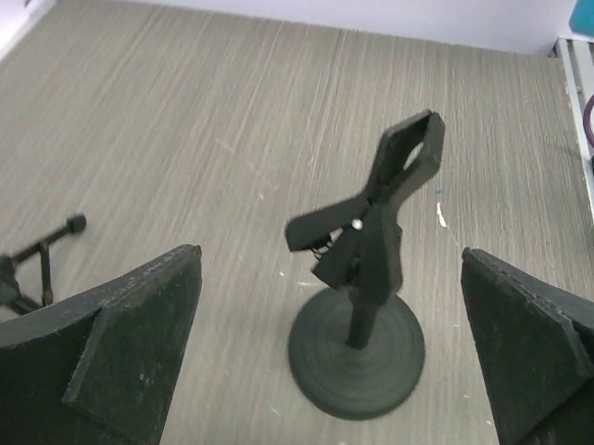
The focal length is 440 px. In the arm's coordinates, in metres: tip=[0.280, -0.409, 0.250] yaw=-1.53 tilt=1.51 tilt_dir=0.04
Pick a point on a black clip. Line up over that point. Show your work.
Black clip: pixel (358, 257)
Spot straight below the gripper: (332, 404)
Error right in the image ≈ 0.009 m
Error up in the image ≈ 0.011 m
Image right, in the arm's axes = (cos(yaw), sin(yaw)) = (cos(-1.53), sin(-1.53)) = (0.041, -0.999)
Image up, in the arm's axes = (-sin(yaw), cos(yaw)) = (0.999, 0.041)
Move = error right · image right + error up · image up = 0.009 · (0.041, -0.999) + 0.011 · (0.999, 0.041) = (0.011, -0.009) m
Target = tip + move = (0.280, -0.409) + (0.011, -0.009) = (0.291, -0.418) m
Distance to move = √(0.011² + (-0.009)²) = 0.014 m
Lined up before the move (within 0.02 m)? 0.014 < 0.02, so yes
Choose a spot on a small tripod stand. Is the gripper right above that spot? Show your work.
Small tripod stand: pixel (358, 364)
Spot straight below the gripper: (332, 404)
Error right in the image ≈ 0.019 m
Error up in the image ≈ 0.028 m
Image right, in the arm's axes = (cos(yaw), sin(yaw)) = (cos(-1.53), sin(-1.53)) = (0.041, -0.999)
Image up, in the arm's axes = (-sin(yaw), cos(yaw)) = (0.999, 0.041)
Move = error right · image right + error up · image up = 0.019 · (0.041, -0.999) + 0.028 · (0.999, 0.041) = (0.029, -0.018) m
Target = tip + move = (0.280, -0.409) + (0.029, -0.018) = (0.309, -0.427) m
Distance to move = √(0.029² + (-0.018)²) = 0.034 m
Lined up (within 0.02 m)? 0.034 ≥ 0.02, so no
